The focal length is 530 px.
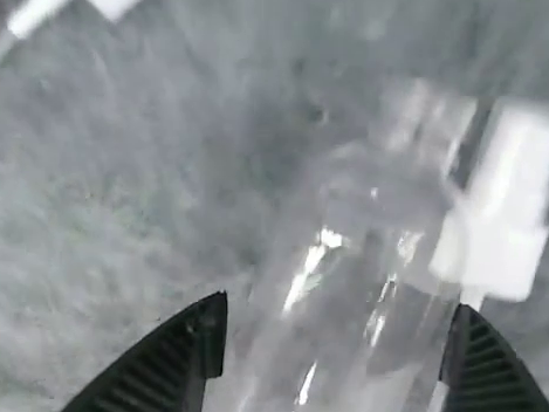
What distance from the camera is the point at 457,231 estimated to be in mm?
134

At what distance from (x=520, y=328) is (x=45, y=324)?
0.430ft

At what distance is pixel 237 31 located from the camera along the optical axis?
12.4 centimetres

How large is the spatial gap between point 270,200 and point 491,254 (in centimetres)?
5.8

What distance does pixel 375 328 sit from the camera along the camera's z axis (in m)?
0.14

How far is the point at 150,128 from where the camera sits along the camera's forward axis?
131 millimetres

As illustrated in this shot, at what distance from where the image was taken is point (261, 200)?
0.14m

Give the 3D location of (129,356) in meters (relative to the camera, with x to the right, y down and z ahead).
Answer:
(-0.029, 0.030, 0.104)

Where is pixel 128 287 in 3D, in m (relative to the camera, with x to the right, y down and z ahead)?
(-0.040, 0.022, 0.143)

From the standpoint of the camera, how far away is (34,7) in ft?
0.38

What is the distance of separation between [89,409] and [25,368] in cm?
7.3

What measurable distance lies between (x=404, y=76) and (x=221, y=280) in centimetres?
6.9

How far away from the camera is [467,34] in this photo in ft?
0.40

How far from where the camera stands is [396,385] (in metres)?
0.15

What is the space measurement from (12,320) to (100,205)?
0.04m

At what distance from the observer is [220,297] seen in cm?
13.1

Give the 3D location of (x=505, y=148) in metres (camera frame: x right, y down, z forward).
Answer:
(0.055, -0.014, 0.127)

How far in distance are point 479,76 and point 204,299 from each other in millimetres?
84
